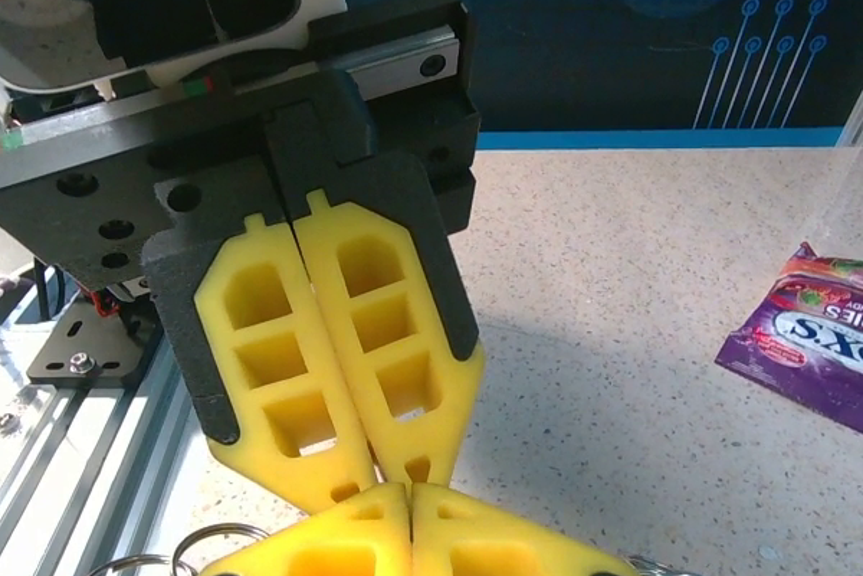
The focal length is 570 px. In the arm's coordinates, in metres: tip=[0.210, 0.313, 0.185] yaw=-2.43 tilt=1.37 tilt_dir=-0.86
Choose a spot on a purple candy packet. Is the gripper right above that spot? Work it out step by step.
Purple candy packet: pixel (806, 334)
Spot straight below the gripper: below the image
Error right in the image ≈ 0.249 m
Error up in the image ≈ 0.211 m
Image right, in the arm's axes = (cos(yaw), sin(yaw)) = (cos(-2.43), sin(-2.43)) = (-0.757, -0.653)
Image up, in the arm's axes = (-sin(yaw), cos(yaw)) = (0.653, -0.757)
Move = error right * image right + error up * image up = 0.249 * (-0.757, -0.653) + 0.211 * (0.653, -0.757) = (-0.051, -0.322) m
Target = tip + move = (0.210, 0.313) + (-0.051, -0.322) = (0.159, -0.009) m
Length of the move = sqrt((-0.051)^2 + (-0.322)^2) = 0.326 m
Lined up (within 0.02 m)? 0.326 >= 0.02, so no
